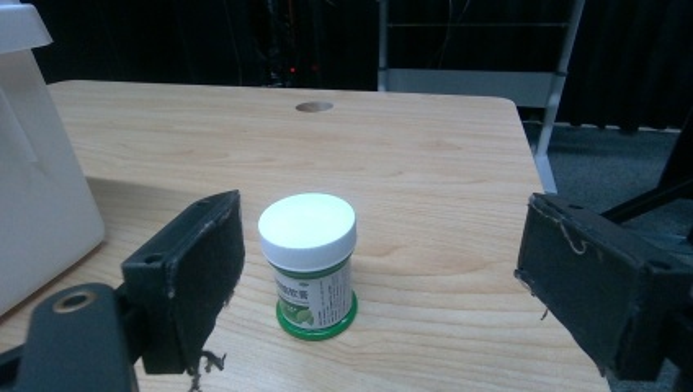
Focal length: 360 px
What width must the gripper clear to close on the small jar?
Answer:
3.2 cm
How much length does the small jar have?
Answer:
6.5 cm
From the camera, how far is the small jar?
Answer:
14.4 cm
